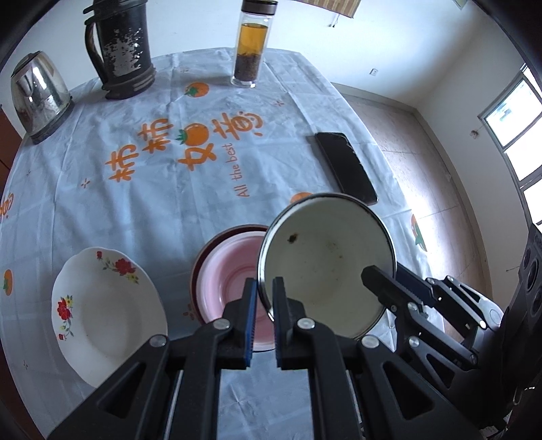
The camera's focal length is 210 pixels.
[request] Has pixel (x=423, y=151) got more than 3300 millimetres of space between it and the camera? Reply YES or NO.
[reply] NO
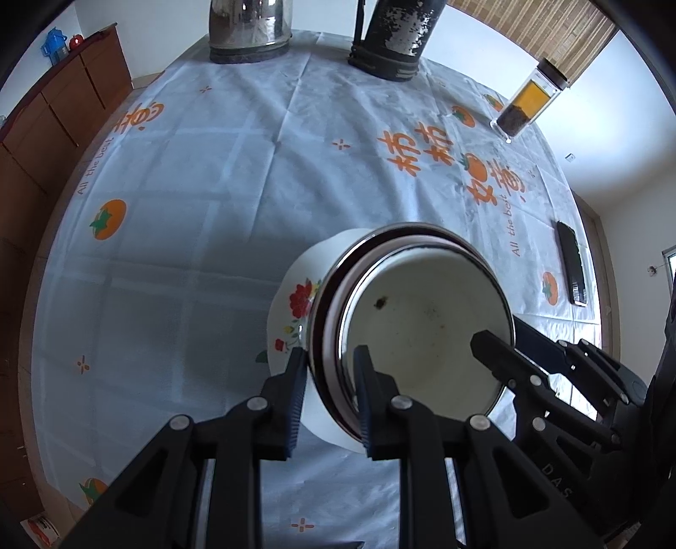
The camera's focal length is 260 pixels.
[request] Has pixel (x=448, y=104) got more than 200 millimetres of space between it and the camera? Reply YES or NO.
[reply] YES
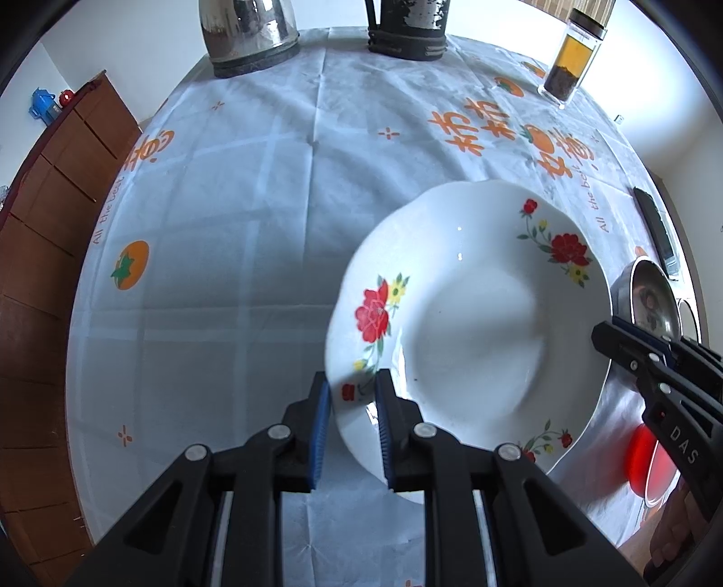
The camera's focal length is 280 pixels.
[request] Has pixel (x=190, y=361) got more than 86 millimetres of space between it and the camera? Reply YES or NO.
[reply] YES
